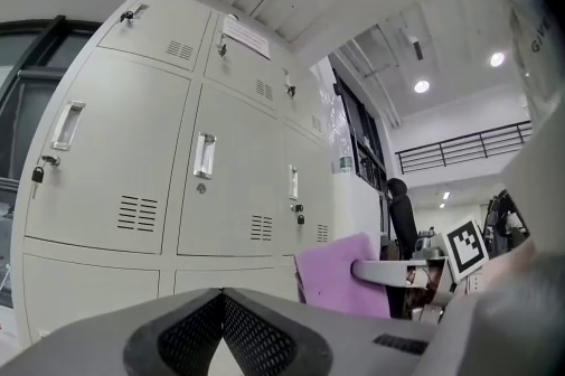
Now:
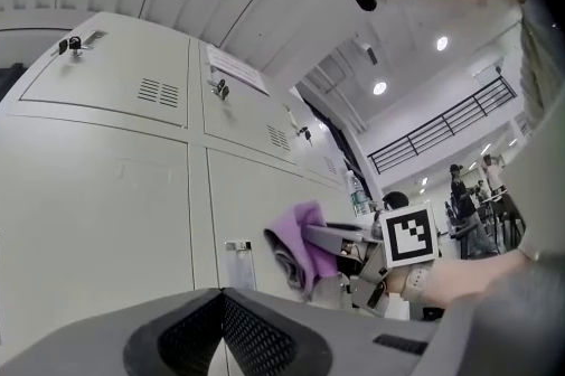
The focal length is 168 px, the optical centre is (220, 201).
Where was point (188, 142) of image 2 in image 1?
[191, 79]
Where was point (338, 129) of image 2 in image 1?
[371, 117]
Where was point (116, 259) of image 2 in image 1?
[141, 122]
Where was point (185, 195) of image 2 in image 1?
[182, 104]
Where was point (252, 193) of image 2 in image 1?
[226, 114]
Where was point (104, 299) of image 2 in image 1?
[131, 137]
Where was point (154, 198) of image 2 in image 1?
[166, 102]
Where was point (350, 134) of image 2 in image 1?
[382, 126]
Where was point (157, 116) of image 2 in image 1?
[175, 64]
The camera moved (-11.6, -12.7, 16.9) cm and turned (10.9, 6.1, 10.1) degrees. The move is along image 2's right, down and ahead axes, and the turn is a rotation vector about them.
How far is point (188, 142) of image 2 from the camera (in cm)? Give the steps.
In image 1: (191, 79)
Lens distortion: too large to triangulate
Depth ≈ 24.5 cm
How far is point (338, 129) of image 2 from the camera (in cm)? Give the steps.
In image 1: (371, 117)
Lens distortion: too large to triangulate
Depth ≈ 429.2 cm
